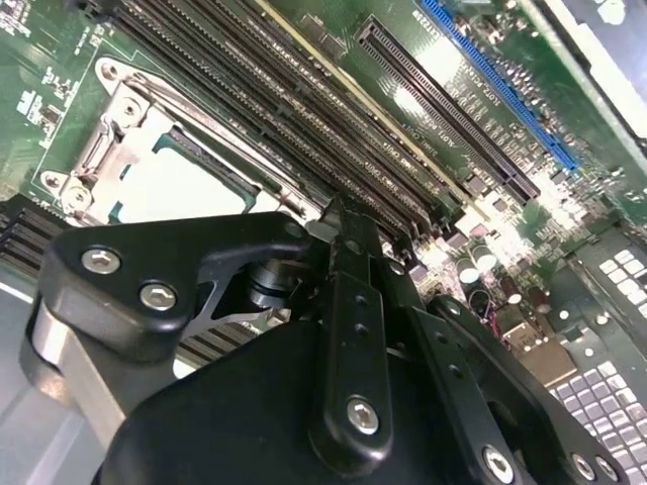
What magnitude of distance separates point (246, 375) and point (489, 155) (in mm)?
118

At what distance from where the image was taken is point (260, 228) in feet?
0.339

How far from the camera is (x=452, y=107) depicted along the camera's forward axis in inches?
5.30

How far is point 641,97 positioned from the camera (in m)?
0.074

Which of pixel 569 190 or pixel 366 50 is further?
pixel 569 190

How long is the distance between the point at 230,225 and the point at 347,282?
0.031m

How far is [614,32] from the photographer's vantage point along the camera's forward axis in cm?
6.7

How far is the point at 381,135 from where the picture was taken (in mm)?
147

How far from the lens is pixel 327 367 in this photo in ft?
0.228

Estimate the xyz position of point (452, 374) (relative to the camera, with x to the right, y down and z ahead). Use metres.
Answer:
(0.026, 0.027, 0.080)

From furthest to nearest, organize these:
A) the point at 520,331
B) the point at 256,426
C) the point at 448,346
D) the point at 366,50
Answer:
the point at 520,331 → the point at 366,50 → the point at 448,346 → the point at 256,426

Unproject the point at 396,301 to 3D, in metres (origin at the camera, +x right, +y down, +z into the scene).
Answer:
(0.020, 0.016, 0.105)

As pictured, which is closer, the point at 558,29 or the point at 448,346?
the point at 558,29

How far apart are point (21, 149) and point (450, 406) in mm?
178

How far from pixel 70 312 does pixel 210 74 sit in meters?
0.100

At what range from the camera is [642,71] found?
0.071m

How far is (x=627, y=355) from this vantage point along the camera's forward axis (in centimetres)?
15.4

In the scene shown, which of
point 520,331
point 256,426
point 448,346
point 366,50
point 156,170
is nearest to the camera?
point 256,426

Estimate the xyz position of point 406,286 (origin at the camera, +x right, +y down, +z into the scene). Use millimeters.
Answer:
(25, 13, 116)

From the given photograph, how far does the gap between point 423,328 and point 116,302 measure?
0.208 ft

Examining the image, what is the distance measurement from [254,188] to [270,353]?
95mm

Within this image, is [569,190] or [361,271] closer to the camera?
[361,271]

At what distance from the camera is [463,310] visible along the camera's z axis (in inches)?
4.62
